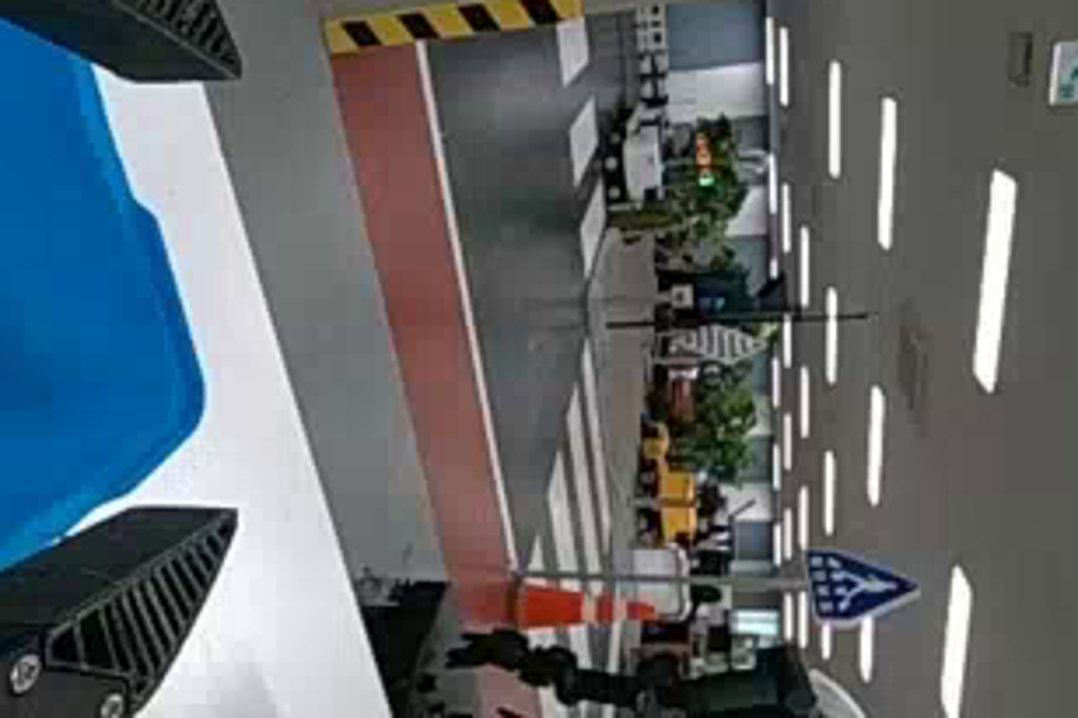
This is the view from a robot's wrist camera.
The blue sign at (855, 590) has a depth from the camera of 3.5 m.
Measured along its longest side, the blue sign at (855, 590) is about 0.5 m.
